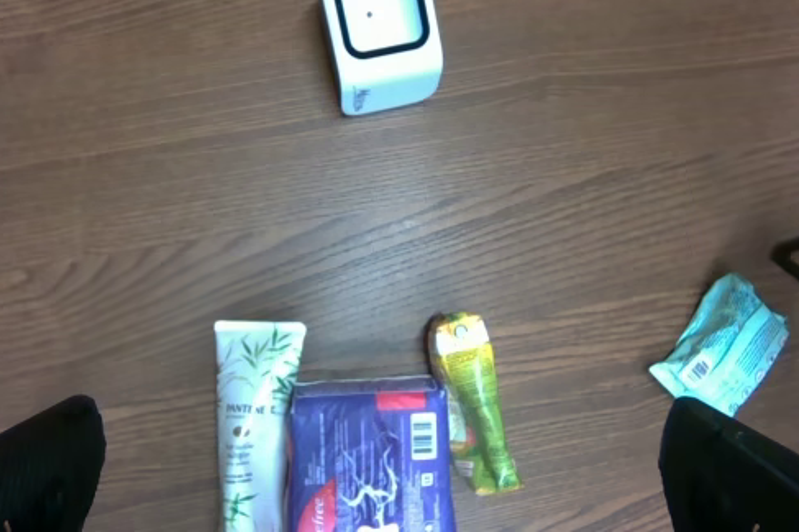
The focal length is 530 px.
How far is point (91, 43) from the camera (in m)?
0.478
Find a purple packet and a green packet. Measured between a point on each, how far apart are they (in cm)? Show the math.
Purple packet: pixel (368, 424), depth ~ 39.2 cm
Green packet: pixel (460, 343), depth ~ 40.8 cm
Gap across the image ~ 9.0 cm
Depth gap = 40.8 - 39.2 = 1.6 cm
Total distance = sqrt(gap across the image**2 + depth gap**2) = sqrt(9.0**2 + 1.6**2) = 9.1 cm
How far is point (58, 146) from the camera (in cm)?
46.0
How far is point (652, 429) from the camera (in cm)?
46.9
